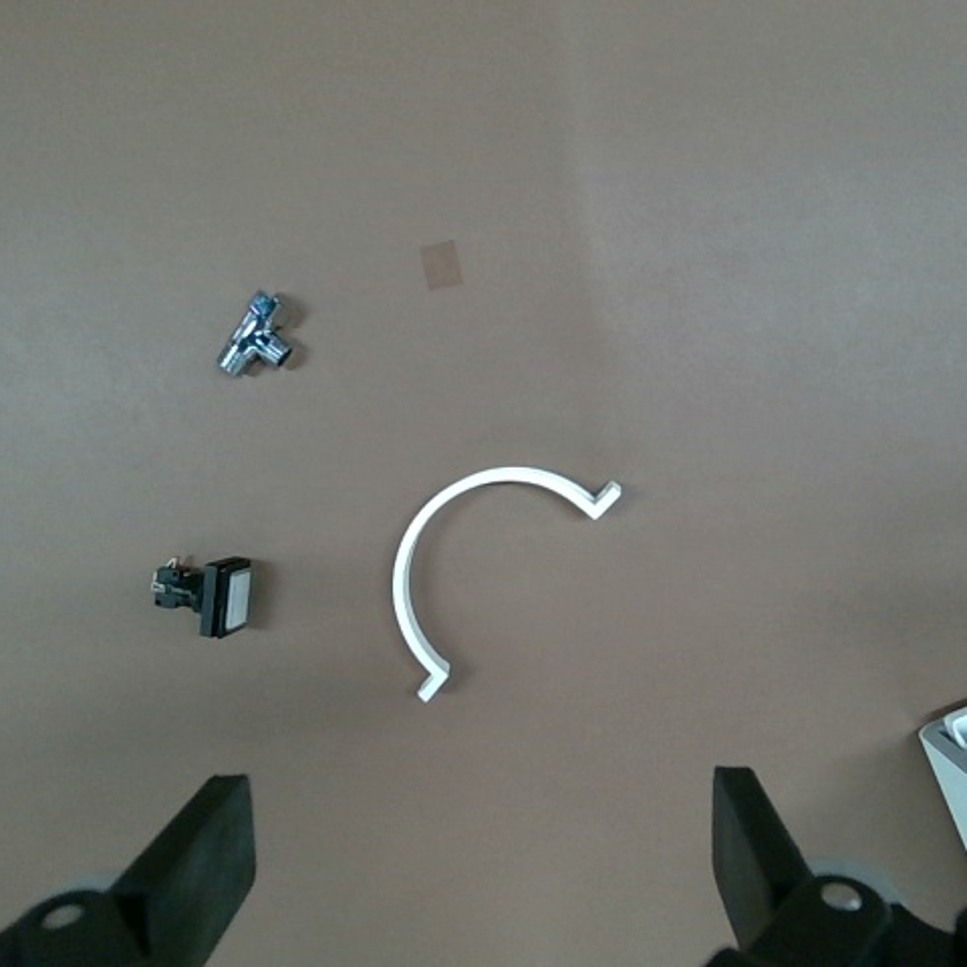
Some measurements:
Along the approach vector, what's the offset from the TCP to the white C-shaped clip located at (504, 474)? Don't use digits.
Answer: Thirty-eight centimetres
